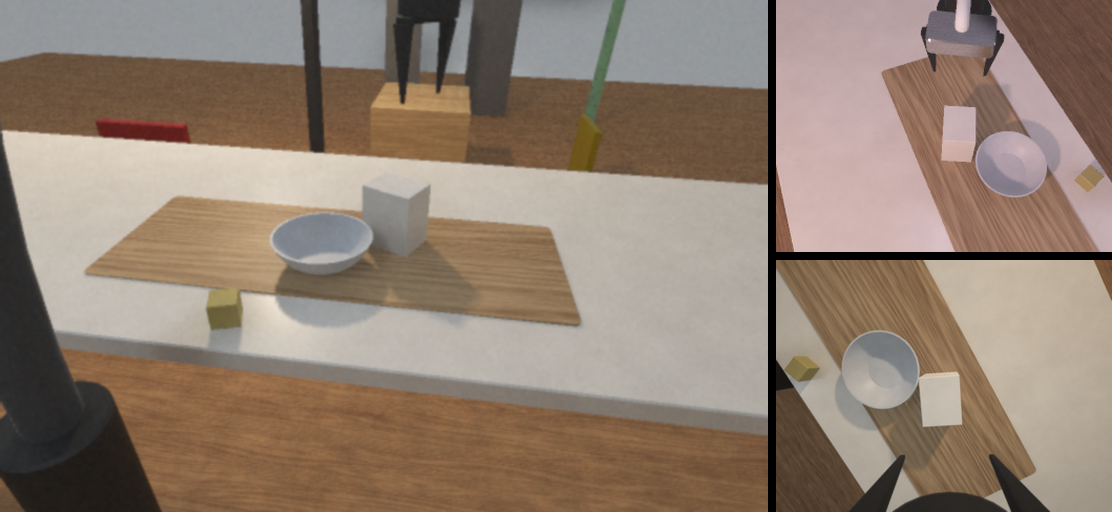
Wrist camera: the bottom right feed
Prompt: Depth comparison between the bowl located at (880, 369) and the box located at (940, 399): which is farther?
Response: bowl

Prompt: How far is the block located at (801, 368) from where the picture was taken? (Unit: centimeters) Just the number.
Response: 33.9

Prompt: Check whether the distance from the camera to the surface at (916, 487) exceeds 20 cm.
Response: yes

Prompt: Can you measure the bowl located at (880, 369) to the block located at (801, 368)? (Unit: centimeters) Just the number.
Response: 13.4

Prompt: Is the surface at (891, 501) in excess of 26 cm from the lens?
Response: yes

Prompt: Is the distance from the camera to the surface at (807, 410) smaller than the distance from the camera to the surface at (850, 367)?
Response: no

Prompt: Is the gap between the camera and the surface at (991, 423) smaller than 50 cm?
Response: yes

